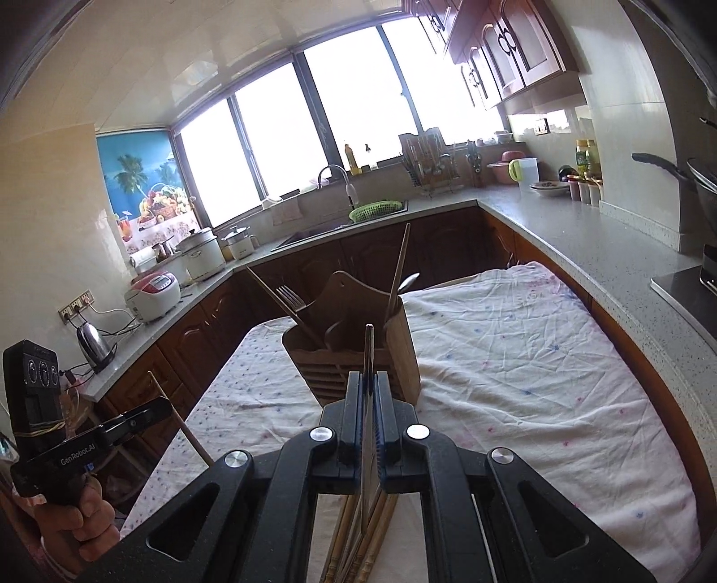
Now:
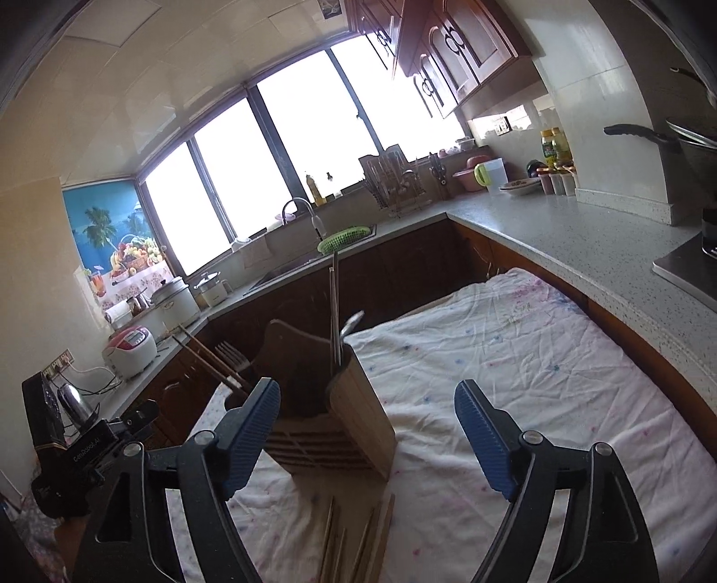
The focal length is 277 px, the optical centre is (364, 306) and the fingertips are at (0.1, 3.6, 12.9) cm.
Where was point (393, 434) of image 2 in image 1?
[419, 380]
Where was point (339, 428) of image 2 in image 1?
[387, 362]
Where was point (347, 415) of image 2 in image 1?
[395, 352]
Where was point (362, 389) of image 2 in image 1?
[405, 336]
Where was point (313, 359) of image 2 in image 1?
[368, 306]
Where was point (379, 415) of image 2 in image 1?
[413, 361]
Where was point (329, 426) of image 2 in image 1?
[377, 359]
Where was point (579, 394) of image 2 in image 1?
[572, 371]
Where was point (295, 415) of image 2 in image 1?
[351, 349]
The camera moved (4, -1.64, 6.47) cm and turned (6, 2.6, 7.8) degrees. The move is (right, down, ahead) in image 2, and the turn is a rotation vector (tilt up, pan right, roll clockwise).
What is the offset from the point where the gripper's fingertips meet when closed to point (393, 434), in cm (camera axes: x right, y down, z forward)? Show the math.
Match in image 1: (419, 380)
Lens distortion: too large to triangulate
Estimated depth ≈ 27.8 cm
Right of the camera ≈ 3.2 cm
Down from the camera ≈ 13.9 cm
Offset = (right, down, depth) − fingertips = (3.2, 13.9, 27.8) − (0.1, 3.6, 12.9) = (3.1, 10.3, 14.9) cm
Between the fingers? no
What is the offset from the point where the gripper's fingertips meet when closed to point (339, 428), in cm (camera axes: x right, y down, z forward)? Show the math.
Match in image 1: (387, 362)
Lens distortion: small
Corrected for the turn = (387, 362) rotated by (-6, -2.6, -7.8) degrees = (384, 390)
Parallax in x = 384 − 339 = 45 px
Pixels from centre = 384 − 364 = 20 px
Depth = (focal length × move right − pixels from centre × move ahead) / parallax = (277 × 4 − 20 × 6.47) / 45 = (1108 − 129.4) / 45 = 978.6 / 45 = 21.7 cm
Right of the camera ≈ -2.1 cm
Down from the camera ≈ 10.3 cm
Offset = (right, down, depth) − fingertips = (-2.1, 10.3, 21.7) − (0.1, 3.6, 12.9) = (-2.2, 6.7, 8.8) cm
Between the fingers? no
